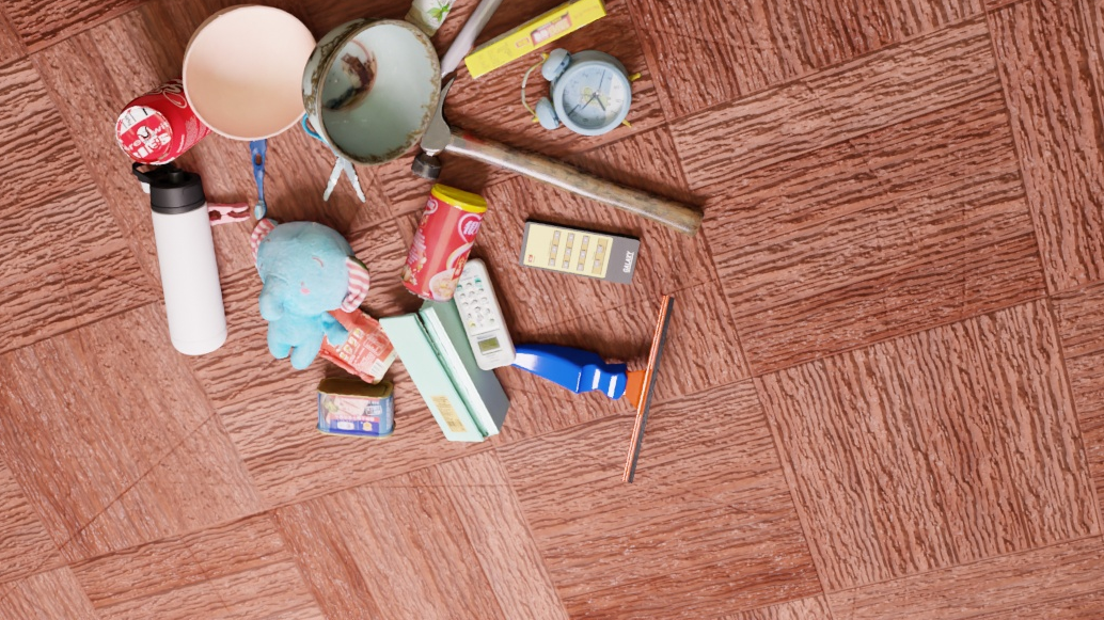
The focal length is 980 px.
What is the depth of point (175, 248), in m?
1.153
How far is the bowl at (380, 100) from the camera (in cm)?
105.4
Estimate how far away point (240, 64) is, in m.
1.034
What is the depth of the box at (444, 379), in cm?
119.2
